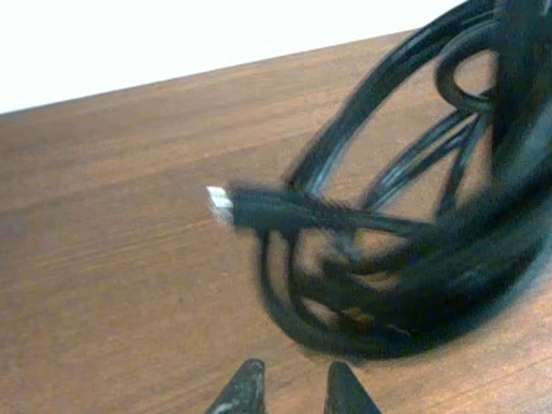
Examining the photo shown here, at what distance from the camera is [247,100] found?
621mm

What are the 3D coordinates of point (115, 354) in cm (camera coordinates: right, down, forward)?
(-14.4, 13.3, 43.4)

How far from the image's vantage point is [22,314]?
0.454 meters

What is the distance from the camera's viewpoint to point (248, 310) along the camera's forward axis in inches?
18.04

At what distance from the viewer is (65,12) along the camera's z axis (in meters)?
0.525

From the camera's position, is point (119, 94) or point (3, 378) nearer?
point (3, 378)

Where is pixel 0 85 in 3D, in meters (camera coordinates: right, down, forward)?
(-0.316, -0.139, 0.568)

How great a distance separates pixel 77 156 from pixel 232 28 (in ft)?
0.810

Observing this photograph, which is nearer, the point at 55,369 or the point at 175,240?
the point at 55,369

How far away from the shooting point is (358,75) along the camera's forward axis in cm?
65.1

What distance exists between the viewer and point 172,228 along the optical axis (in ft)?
1.675

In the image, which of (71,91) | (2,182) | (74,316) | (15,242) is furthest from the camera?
(71,91)

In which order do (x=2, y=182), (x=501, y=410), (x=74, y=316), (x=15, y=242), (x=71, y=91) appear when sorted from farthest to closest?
(x=71, y=91)
(x=2, y=182)
(x=15, y=242)
(x=74, y=316)
(x=501, y=410)

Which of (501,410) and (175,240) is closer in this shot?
(501,410)

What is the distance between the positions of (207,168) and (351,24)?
0.303 meters

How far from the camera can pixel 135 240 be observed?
50.2 cm

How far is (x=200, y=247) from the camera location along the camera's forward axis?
1.634ft

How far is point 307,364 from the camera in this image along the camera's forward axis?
0.429 meters

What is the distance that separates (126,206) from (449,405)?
379 millimetres

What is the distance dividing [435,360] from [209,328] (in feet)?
0.700

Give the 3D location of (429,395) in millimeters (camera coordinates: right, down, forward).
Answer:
(137, 169, 414)

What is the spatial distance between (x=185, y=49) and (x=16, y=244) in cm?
30.3

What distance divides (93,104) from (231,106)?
171 mm
